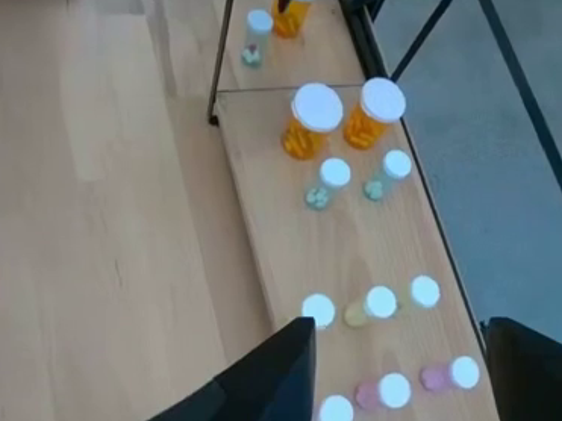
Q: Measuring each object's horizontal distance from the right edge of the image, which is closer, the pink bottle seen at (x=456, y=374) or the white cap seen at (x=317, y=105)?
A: the pink bottle
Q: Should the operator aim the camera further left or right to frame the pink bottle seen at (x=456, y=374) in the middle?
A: right
